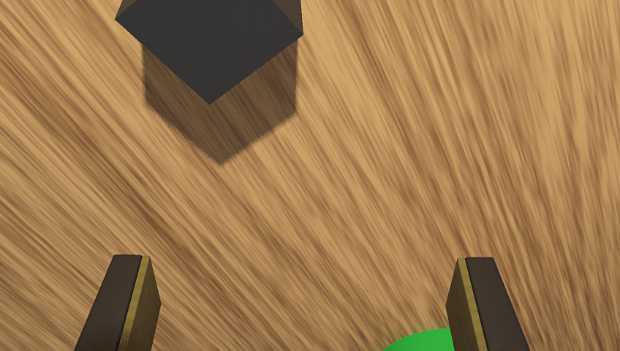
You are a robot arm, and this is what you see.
* **depth margin pixel (548,338) over pixel (140,11):** 0.214 m.
* **front-most of pixel (251,324), pixel (438,190):** Pixel (438,190).
* **depth at pixel (181,268):** 0.359 m.
* **pixel (54,115) camera distance:** 0.287 m.
* **3D dist pixel (548,338) to pixel (54,115):** 0.340 m.
* **distance between pixel (251,167) and pixel (251,324):** 0.129 m.
* **Euclidean pixel (140,11)–pixel (181,268):** 0.187 m.
* **pixel (251,167) distance from viewpoint:** 0.312 m.
